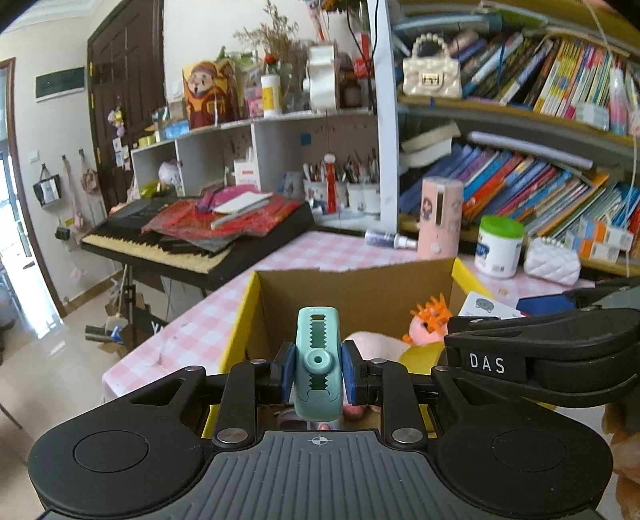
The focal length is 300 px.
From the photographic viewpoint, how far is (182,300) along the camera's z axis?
1230 millimetres

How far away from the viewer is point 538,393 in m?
0.068

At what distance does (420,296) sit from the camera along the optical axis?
34.0 centimetres

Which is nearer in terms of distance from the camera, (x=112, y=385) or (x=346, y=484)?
(x=346, y=484)

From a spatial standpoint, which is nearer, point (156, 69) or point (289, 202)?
point (289, 202)

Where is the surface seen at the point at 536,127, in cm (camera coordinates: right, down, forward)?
(49.0, -34.0, 48.8)

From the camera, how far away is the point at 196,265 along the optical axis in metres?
0.590

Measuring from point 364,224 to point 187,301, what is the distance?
0.860m

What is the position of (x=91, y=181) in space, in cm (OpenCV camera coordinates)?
(-182.4, -75.1, 174.8)

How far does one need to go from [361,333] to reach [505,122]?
0.609 meters

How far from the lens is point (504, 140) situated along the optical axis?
49.4 cm

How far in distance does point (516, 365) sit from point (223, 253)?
0.616 meters

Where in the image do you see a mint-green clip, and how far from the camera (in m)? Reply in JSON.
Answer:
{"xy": [318, 360], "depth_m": 0.141}

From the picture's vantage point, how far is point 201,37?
2.984 ft

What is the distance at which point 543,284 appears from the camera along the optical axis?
46.5 centimetres

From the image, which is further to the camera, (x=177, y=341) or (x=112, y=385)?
(x=177, y=341)

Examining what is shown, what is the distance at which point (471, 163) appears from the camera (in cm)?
58.1

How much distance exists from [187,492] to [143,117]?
1.873 metres
